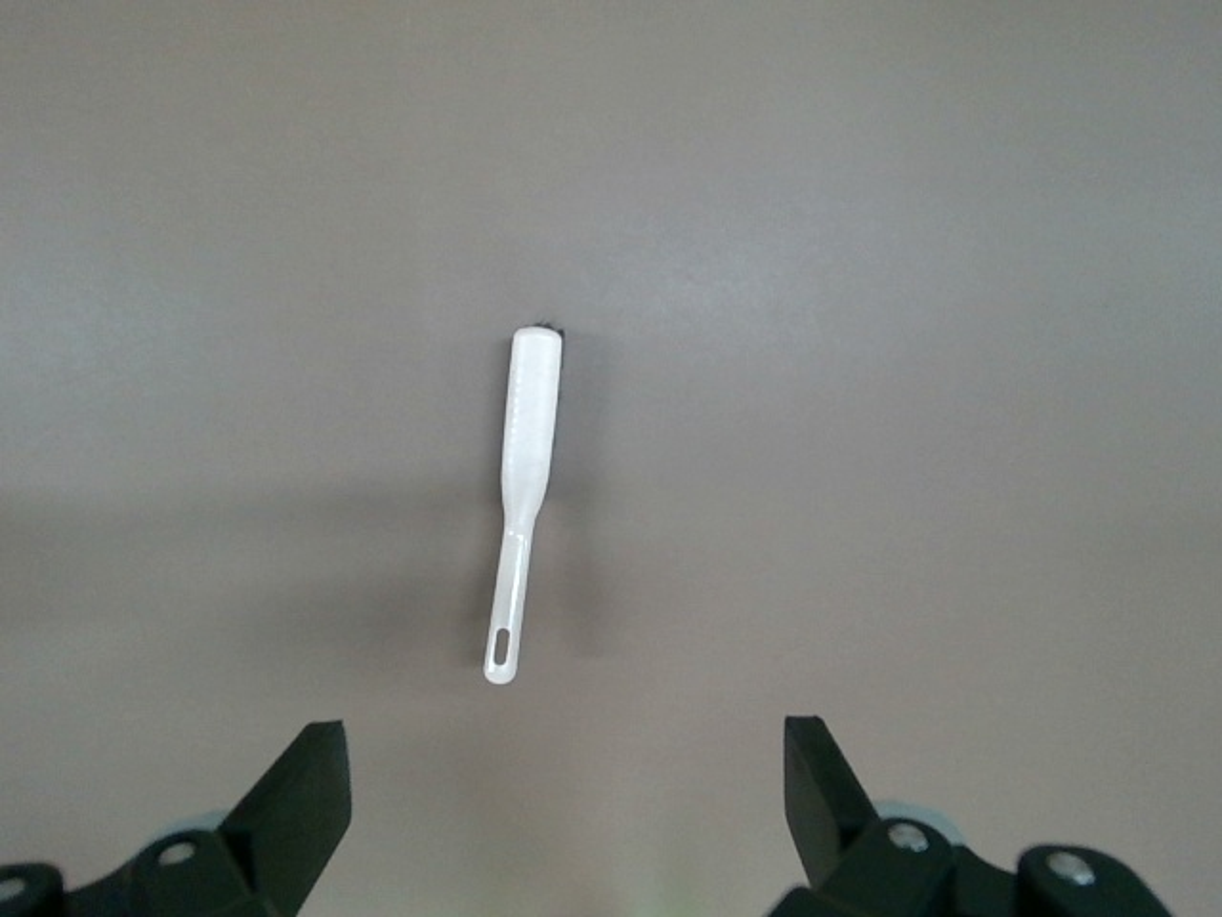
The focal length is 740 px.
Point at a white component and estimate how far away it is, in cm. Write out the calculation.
Location: (537, 344)
Edges: (504, 682), (538, 328)
Apparent size = sqrt((538 - 504)^2 + (682 - 328)^2) = 356 px
Real size: about 27.4 cm
Depth = focal length * real size / apparent size = 740 * 27.4 / 356 = 57.0 cm
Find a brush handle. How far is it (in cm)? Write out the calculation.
Location: (516, 543)
Edges: (497, 683), (520, 532)
Apparent size = sqrt((520 - 497)^2 + (683 - 532)^2) = 153 px
Real size: about 11.7 cm
Depth = focal length * real size / apparent size = 740 * 11.7 / 153 = 56.6 cm
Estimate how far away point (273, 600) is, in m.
0.642
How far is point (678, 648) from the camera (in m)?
0.655
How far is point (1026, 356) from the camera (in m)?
0.625
